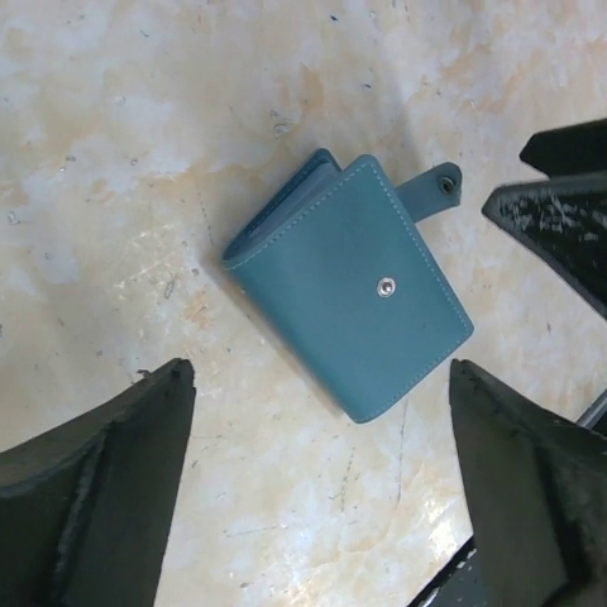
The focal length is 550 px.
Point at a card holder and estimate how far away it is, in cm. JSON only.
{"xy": [331, 264], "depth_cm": 22.3}
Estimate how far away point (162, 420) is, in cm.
11.9
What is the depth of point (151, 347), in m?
0.209
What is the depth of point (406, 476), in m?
0.301
